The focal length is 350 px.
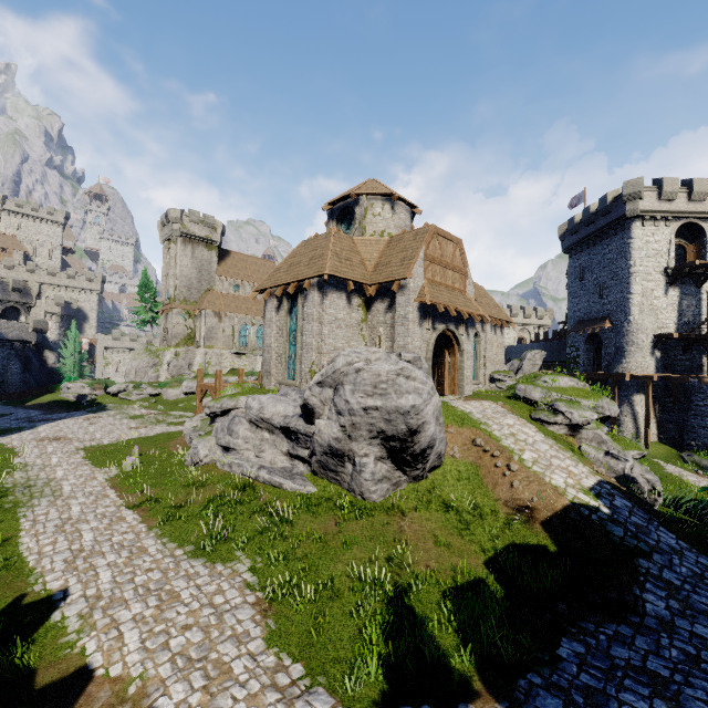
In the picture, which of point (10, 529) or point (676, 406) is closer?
point (10, 529)

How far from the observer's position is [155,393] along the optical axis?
41.8m

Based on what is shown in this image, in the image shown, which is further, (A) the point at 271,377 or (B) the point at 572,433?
(A) the point at 271,377

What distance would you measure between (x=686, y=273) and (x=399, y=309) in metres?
30.1

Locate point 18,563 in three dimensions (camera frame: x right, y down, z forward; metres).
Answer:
(-9.40, 5.87, 9.91)

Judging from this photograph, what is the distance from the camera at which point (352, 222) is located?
22188 mm

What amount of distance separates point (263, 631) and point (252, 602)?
971mm

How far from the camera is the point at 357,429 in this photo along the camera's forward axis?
12.5 meters

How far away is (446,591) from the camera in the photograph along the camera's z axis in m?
8.98

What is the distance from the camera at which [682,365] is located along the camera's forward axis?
3053 centimetres

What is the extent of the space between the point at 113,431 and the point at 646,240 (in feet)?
154

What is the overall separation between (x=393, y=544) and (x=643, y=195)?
121 ft

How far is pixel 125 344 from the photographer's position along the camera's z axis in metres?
72.6

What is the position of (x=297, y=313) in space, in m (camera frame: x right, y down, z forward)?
(-3.13, -2.22, 19.42)

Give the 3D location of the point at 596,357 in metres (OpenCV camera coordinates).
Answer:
(25.25, 0.40, 36.81)

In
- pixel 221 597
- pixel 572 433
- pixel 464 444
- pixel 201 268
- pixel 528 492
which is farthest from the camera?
pixel 201 268

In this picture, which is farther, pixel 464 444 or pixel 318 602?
pixel 464 444

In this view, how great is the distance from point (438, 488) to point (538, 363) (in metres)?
19.3

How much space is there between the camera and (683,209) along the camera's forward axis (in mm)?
30797

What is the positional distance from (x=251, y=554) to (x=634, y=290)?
36514mm

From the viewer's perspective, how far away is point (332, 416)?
12742 millimetres

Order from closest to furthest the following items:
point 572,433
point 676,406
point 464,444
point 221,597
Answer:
point 221,597 < point 464,444 < point 572,433 < point 676,406

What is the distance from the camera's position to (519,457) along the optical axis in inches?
515
